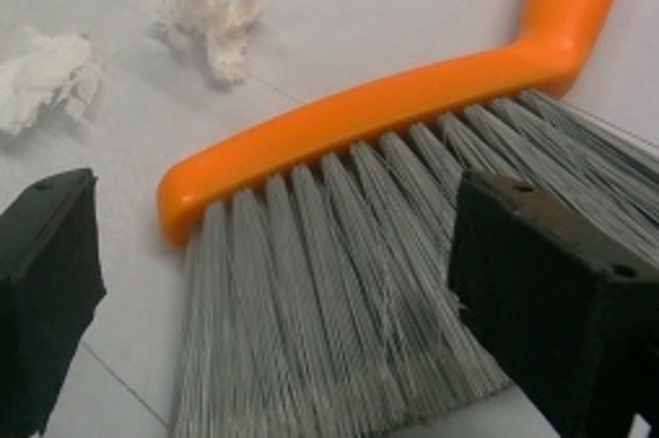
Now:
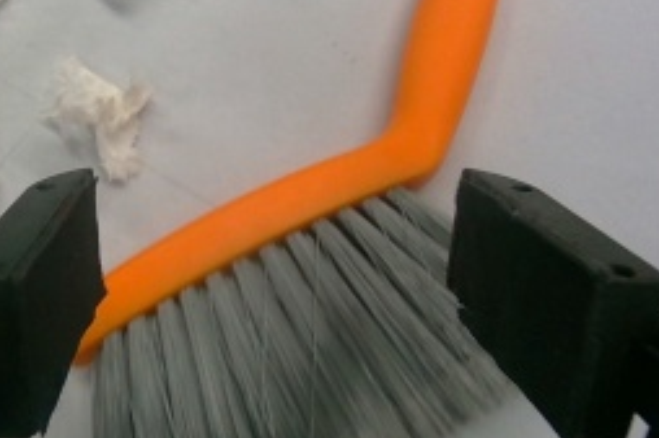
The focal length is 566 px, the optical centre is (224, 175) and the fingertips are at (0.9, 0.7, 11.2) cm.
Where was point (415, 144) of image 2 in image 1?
[547, 51]
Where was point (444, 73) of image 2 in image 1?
out of view
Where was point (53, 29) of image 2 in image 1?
out of view
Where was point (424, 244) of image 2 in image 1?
[568, 146]
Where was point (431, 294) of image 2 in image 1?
[583, 198]
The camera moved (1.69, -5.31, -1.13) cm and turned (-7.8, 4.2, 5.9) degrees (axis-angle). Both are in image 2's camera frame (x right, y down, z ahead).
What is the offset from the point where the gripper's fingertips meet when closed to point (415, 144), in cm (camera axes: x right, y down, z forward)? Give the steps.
Same point in image 1: (547, 51)
Lens distortion: small
With the camera's turn undone = (547, 51) rotated by (7.8, -4.2, -5.9) degrees = (488, -57)
Shift in y = -57 − 144 = -201 px
Pixels from centre = -57 − 175 = -232 px
Depth = (focal length × move down − pixels from centre × move ahead) / shift = (566 × (-5.31) − (-232) × (-1.13)) / (-201) = (-3005.46 − 262.16) / (-201) = -3267.62 / (-201) = 16.3 cm
Right of the camera = (x − centre x) × depth / focal length = (415 − 224) × 16.3 / 566 = 5.5 cm
Down from the camera = (y − centre y) × depth / focal length = (144 − 175) × 16.3 / 566 = -0.9 cm
Offset = (right, down, depth) − fingertips = (5.5, -0.9, 16.3) − (0.9, 0.7, 11.2) = (4.6, -1.6, 5.1) cm
Would the fingertips close on that exact spot? no
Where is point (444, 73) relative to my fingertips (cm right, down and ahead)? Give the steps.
Same point in image 1: out of view, so can't triangulate
Estimated depth ≈ 17.2 cm
Right of the camera = (x − centre x) × depth / focal length = (444 − 224) × 17.2 / 566 = 6.7 cm
Down from the camera = (y − centre y) × depth / focal length = (73 − 175) × 17.2 / 566 = -3.1 cm
Offset = (right, down, depth) − fingertips = (6.7, -3.1, 17.2) − (0.9, 0.7, 11.2) = (5.8, -3.8, 6.0) cm
Would the fingertips close on that exact spot? no
